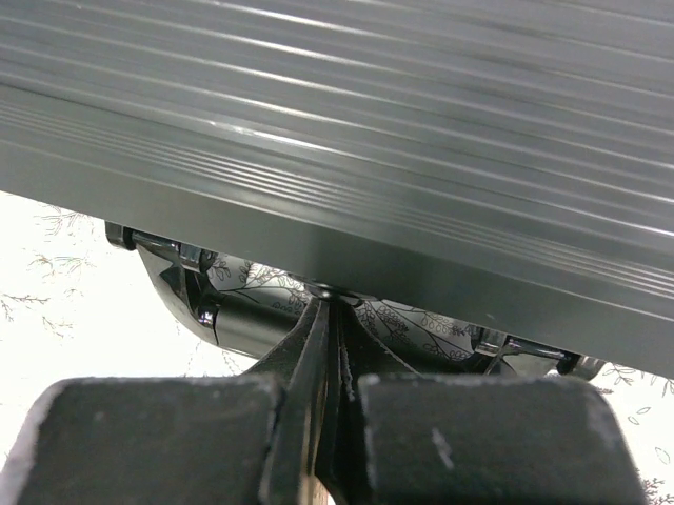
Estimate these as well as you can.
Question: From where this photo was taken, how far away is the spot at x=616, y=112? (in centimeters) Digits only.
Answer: 6.2

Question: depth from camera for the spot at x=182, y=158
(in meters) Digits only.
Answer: 0.073

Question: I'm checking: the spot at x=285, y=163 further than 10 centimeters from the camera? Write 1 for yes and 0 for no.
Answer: 0

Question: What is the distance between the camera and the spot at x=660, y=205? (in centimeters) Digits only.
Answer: 6.3

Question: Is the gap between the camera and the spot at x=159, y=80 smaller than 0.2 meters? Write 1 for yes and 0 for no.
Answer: 1

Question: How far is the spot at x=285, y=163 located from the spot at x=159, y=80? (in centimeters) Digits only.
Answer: 2.7

